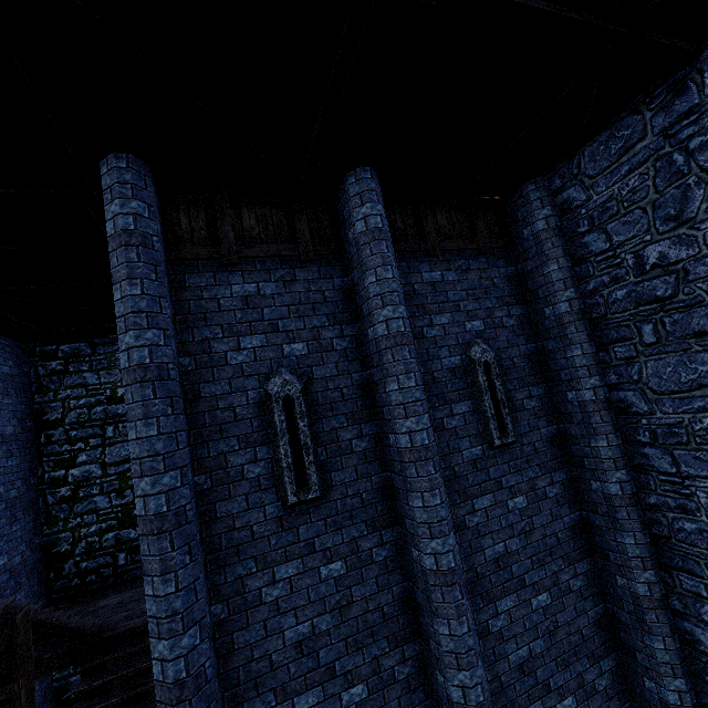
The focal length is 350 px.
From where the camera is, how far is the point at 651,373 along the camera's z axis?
17.0 feet

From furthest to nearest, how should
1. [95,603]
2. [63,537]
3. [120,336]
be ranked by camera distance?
[63,537]
[95,603]
[120,336]

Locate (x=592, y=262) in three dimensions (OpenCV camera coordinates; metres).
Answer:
(3.87, -1.48, 5.75)

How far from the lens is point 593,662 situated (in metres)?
5.68

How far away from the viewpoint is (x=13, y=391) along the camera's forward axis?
9.00 m

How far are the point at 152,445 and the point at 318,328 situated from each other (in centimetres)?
260

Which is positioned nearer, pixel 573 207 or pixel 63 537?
pixel 573 207

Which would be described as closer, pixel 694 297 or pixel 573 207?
pixel 694 297

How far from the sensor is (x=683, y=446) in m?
4.92

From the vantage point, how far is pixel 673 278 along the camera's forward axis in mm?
4773

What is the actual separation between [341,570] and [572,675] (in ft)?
13.9

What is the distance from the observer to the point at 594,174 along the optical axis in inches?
218

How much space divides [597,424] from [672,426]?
0.91m

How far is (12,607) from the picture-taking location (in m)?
4.82

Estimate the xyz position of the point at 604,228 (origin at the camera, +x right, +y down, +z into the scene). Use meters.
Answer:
(3.90, -1.95, 5.50)

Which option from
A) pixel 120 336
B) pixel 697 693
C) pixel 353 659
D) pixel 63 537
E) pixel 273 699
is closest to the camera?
pixel 120 336

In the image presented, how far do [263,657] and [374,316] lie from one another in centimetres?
442

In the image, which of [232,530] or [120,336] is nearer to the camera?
[120,336]

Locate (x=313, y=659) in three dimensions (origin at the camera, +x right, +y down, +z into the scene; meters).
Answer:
(-0.50, 3.81, 4.41)

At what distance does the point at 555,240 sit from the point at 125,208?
20.9 ft

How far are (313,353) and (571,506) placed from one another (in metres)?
5.17

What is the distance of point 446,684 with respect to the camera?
435cm

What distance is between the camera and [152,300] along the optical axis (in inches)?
152
